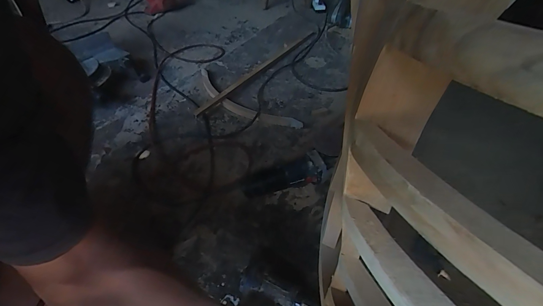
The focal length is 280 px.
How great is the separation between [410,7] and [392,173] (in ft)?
0.28

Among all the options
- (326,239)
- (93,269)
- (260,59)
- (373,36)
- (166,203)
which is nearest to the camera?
(373,36)

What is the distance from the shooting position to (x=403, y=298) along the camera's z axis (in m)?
0.18

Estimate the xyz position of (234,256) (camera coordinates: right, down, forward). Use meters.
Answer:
(-0.077, 0.214, 0.578)

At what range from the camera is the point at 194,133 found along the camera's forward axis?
2.808ft

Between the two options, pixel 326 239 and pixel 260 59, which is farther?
pixel 260 59

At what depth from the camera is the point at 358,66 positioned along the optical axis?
26.5 cm

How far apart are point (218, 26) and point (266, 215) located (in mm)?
1199

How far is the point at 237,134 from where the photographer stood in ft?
2.73

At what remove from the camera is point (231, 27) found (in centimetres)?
149.4

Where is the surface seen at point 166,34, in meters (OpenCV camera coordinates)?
(-0.514, -0.581, 1.372)

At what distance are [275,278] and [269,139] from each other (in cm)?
40.8

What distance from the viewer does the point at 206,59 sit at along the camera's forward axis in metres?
1.18

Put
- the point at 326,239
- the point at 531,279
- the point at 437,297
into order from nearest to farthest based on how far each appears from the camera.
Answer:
the point at 531,279, the point at 437,297, the point at 326,239

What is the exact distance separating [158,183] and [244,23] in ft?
3.54

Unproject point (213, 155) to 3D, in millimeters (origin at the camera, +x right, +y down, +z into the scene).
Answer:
(-161, 6, 770)

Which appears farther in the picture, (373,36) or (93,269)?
(93,269)

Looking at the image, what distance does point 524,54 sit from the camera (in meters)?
0.10

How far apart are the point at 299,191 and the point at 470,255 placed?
1.867 feet

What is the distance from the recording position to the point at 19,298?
403mm

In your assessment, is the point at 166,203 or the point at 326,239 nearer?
the point at 326,239

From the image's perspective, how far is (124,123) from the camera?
2.907ft

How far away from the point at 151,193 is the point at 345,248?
541 millimetres
